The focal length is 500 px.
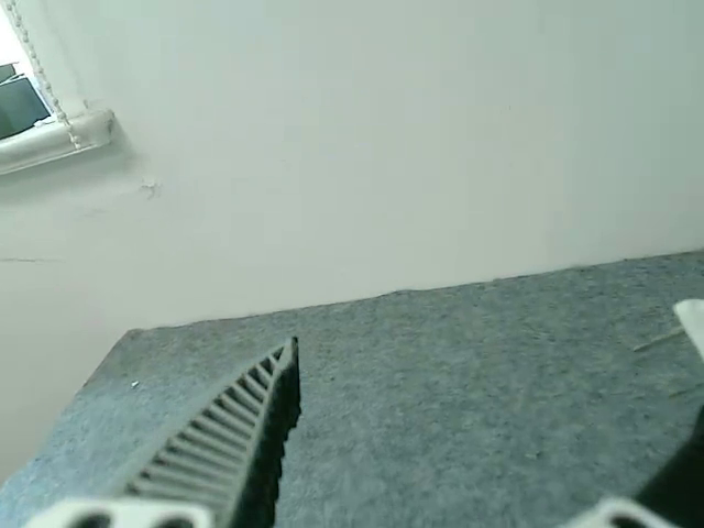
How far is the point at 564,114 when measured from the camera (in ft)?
1.45

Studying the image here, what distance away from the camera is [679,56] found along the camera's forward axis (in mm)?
406

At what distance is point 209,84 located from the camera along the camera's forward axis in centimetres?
48.6

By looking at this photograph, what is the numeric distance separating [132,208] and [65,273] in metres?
0.15

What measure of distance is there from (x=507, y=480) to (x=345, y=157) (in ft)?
1.05

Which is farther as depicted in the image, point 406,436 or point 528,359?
point 528,359

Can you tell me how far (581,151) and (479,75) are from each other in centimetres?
11.8

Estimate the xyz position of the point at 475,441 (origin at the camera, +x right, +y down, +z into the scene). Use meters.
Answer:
(0.093, 0.131, 0.370)

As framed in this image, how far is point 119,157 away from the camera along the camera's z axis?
0.54 meters

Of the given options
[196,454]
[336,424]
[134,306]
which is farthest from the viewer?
[134,306]

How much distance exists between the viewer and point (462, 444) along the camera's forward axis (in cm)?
37.1

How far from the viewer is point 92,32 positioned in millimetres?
480

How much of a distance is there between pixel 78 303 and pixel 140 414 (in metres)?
0.23

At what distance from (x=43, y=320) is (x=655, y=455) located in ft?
2.35

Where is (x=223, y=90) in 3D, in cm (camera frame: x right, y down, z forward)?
(-12.3, -17.0, 48.7)

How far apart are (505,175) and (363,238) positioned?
0.16 metres

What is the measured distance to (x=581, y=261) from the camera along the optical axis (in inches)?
20.07

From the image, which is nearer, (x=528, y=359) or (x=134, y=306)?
(x=528, y=359)

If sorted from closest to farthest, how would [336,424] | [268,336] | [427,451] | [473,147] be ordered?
[427,451] < [336,424] < [473,147] < [268,336]

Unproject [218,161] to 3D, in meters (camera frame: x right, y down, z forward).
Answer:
(-0.139, -0.109, 0.523)

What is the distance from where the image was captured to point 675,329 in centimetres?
40.6

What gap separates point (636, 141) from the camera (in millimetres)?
444

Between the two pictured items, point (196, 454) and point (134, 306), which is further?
point (134, 306)
